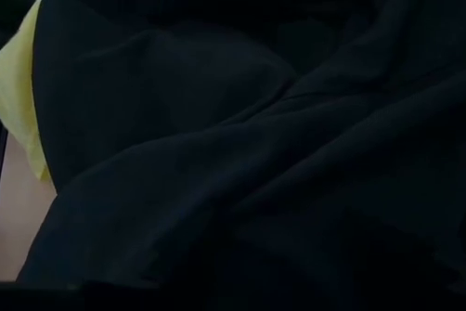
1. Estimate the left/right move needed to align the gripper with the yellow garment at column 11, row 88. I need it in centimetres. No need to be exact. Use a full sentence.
The side-to-side move that centers the gripper on the yellow garment at column 11, row 88 is 18 cm left.
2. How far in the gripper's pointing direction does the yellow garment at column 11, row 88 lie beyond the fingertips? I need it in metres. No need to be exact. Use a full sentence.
Only counting the approach direction, the yellow garment at column 11, row 88 is forward of the fingertip plane by 0.12 m.
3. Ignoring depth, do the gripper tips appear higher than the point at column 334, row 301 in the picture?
Yes.
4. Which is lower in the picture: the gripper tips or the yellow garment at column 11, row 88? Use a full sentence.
The gripper tips are lower in the picture.
